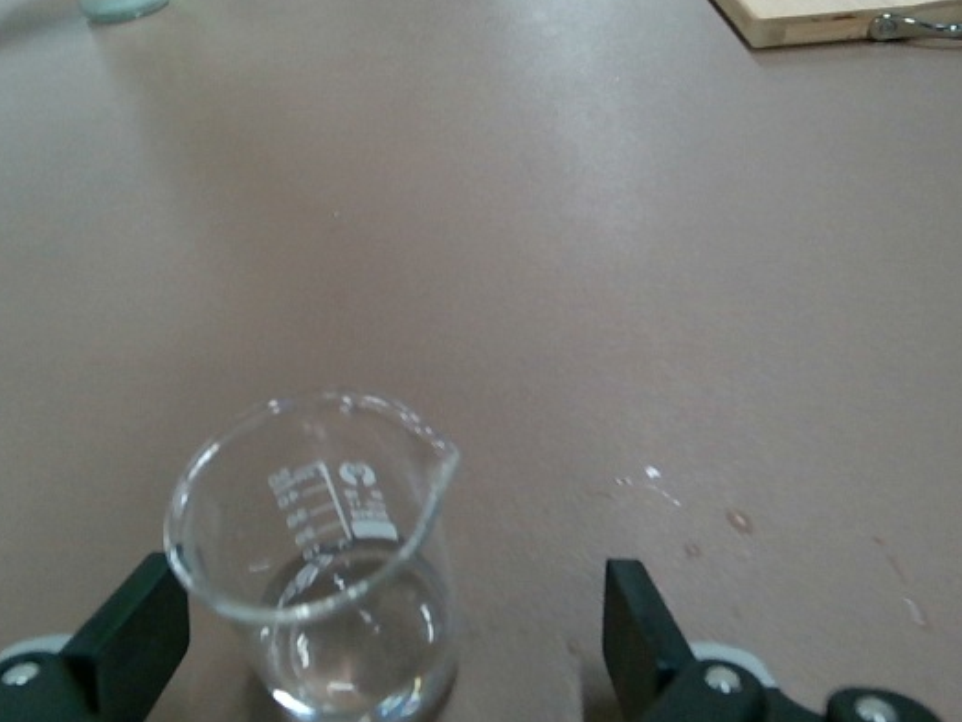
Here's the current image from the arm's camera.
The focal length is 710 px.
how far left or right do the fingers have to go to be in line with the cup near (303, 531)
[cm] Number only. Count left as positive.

+2.4

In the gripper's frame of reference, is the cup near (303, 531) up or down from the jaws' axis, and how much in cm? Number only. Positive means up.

+0.7

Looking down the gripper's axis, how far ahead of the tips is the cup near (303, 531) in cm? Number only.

0.7

